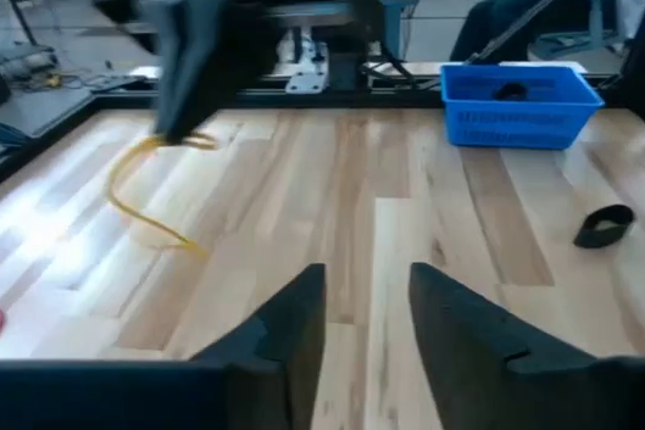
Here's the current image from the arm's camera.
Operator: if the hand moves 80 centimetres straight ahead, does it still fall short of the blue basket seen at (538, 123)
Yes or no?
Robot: no
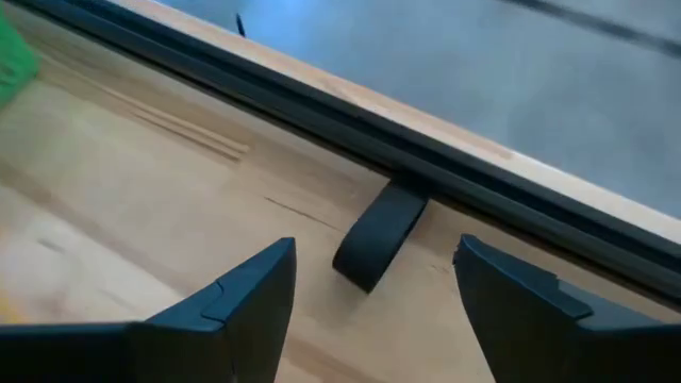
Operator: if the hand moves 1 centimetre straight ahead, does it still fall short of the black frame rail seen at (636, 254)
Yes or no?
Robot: yes
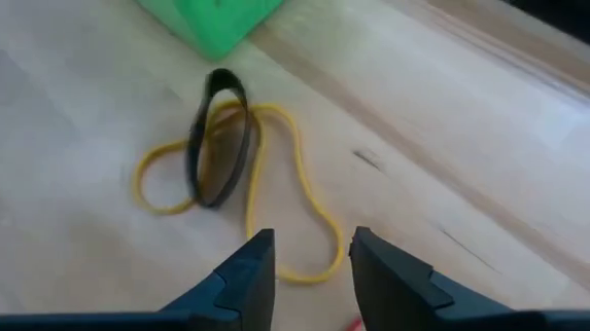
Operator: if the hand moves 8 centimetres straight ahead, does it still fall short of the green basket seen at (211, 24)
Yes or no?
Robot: no
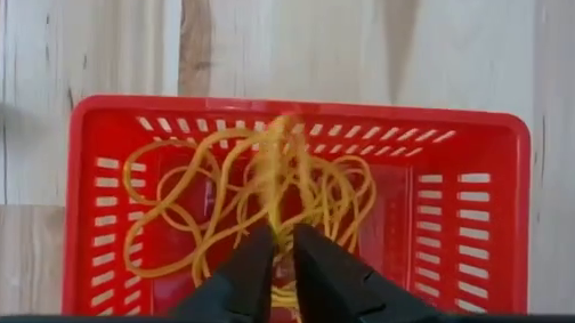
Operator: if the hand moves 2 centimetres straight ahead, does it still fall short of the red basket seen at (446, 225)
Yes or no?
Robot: yes
